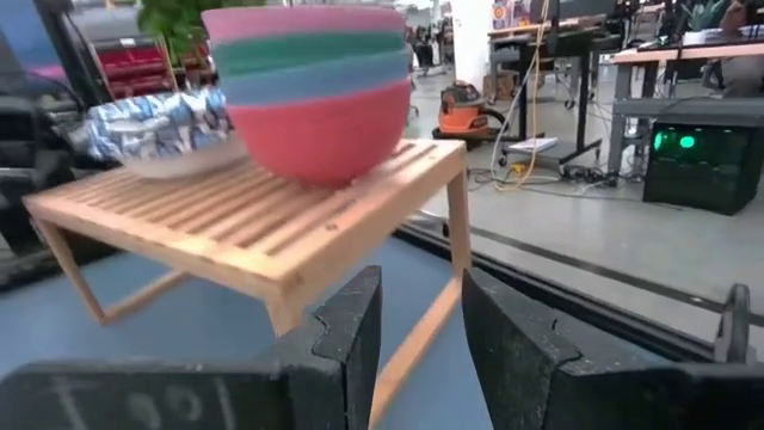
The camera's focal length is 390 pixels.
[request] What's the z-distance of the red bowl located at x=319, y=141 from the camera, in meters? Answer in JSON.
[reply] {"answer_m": 0.268}
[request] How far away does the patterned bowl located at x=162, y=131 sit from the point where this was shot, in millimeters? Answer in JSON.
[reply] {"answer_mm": 349}
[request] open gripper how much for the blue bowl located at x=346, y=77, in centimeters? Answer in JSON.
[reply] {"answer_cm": 2.0}
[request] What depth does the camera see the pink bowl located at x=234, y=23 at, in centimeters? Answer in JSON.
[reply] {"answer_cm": 24.3}
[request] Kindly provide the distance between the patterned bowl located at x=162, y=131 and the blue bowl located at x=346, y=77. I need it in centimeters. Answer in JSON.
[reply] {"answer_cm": 20.1}
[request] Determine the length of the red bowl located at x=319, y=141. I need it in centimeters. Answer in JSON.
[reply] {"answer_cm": 11.8}
